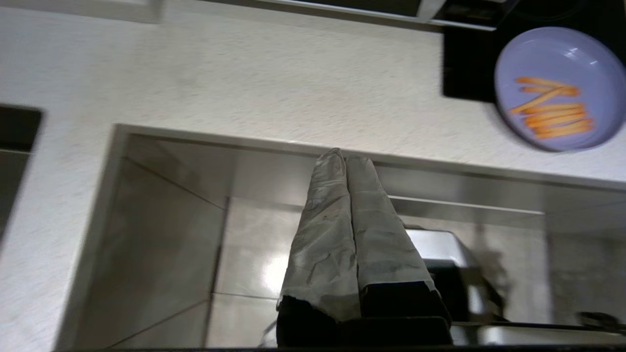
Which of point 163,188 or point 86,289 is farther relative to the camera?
point 163,188

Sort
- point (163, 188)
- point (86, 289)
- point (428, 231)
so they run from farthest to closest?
point (428, 231)
point (163, 188)
point (86, 289)

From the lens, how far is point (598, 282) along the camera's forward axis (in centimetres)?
116.4

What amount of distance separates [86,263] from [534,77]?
71.5cm

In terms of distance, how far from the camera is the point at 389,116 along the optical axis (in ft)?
1.577

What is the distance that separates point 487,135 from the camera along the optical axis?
47.9 cm

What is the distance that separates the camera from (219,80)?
493 millimetres

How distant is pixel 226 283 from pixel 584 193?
1099 millimetres

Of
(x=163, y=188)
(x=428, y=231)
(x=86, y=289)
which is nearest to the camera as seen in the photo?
(x=86, y=289)

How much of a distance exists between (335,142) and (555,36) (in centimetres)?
37.3

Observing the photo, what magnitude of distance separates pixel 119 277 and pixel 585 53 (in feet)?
2.744

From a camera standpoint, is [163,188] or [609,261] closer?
[163,188]

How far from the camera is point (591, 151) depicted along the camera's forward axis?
48.2 cm

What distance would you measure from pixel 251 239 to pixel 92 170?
819 millimetres

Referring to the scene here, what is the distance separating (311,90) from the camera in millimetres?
489

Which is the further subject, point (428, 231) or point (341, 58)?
point (428, 231)

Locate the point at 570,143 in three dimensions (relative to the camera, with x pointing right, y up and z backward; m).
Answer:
(0.365, 0.051, -0.454)

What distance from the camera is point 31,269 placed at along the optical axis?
428 mm

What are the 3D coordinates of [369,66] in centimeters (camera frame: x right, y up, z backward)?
(8.7, 17.7, -49.9)

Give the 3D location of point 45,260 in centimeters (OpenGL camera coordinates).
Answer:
(-36.4, -11.0, -43.0)

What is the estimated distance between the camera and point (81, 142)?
47.3 cm

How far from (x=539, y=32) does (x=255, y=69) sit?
0.433m

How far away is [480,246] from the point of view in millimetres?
1187
